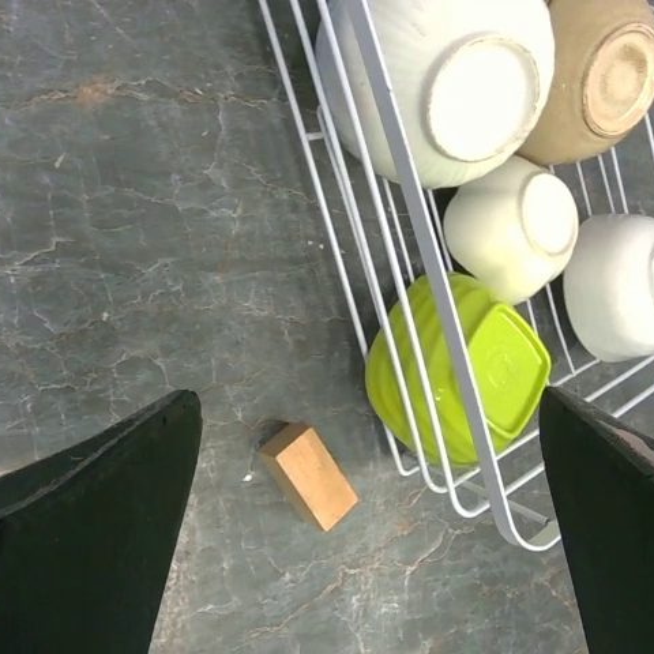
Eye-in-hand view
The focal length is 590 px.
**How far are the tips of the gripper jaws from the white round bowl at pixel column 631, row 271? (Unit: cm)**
30 cm

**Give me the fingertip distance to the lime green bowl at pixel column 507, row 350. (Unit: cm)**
18 cm

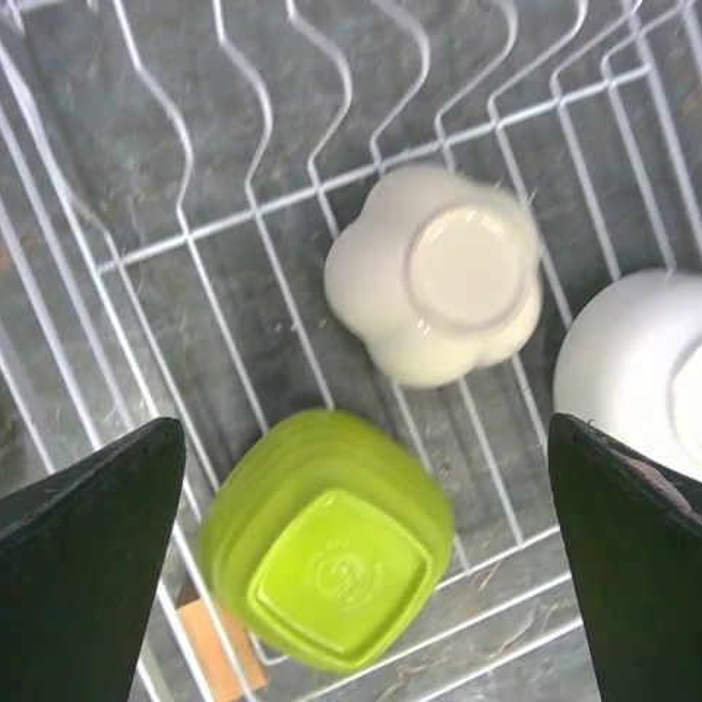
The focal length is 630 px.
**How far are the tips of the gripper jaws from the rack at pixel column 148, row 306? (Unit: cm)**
18 cm

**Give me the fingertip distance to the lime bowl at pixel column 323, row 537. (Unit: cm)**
10 cm

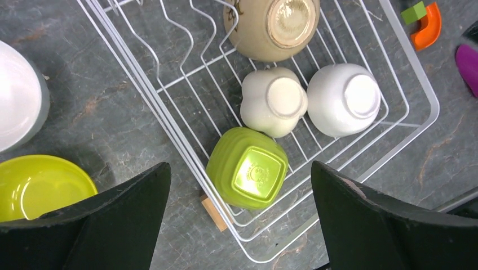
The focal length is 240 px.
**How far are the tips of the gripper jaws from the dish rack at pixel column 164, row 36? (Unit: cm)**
25 cm

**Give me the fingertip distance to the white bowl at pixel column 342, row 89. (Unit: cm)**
23 cm

